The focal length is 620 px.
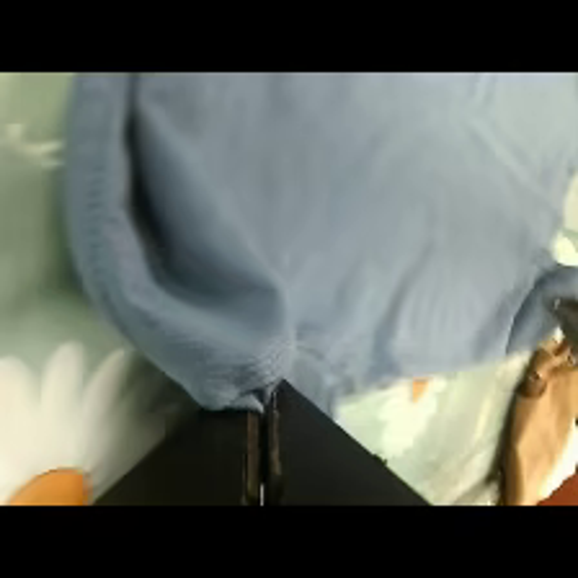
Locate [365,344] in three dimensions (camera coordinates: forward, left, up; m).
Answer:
(0.358, -0.055, -0.026)

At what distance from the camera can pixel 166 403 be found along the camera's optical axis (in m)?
0.24

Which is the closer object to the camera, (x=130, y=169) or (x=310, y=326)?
(x=130, y=169)

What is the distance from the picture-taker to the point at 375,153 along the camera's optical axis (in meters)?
0.31

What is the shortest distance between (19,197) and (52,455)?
0.280ft

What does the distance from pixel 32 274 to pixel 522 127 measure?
0.39 meters

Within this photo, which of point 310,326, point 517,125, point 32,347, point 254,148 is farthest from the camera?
point 517,125

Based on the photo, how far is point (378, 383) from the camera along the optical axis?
0.39 meters

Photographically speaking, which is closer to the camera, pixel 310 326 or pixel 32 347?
pixel 32 347

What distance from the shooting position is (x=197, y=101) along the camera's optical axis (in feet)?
0.68

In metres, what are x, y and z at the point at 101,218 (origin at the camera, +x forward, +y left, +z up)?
(0.180, 0.048, 0.023)

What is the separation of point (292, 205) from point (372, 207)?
7.1 centimetres

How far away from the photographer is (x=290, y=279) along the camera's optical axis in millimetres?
284

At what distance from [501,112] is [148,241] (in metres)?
0.31

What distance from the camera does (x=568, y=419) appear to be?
882 mm

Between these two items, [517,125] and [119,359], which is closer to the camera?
[119,359]

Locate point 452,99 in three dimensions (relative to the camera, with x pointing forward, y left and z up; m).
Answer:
(0.355, -0.105, 0.114)

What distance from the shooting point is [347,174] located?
0.30 meters

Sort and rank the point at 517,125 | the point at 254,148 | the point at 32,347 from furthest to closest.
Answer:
the point at 517,125
the point at 254,148
the point at 32,347

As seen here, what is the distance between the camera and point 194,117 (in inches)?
8.17

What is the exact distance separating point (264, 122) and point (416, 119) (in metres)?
0.13

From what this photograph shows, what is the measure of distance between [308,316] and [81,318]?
0.445 feet

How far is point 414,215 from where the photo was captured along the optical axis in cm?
36.3
